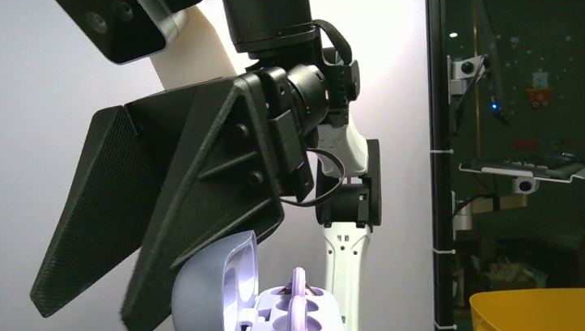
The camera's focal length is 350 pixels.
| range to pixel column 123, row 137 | 15.9 cm |
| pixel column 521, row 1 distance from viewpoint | 230.9 cm |
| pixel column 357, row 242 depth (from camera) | 46.7 cm |
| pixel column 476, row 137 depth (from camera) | 70.0 cm |
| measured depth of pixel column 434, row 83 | 70.5 cm |
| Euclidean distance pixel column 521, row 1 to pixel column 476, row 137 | 222.5 cm |
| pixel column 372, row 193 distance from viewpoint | 48.6 cm |
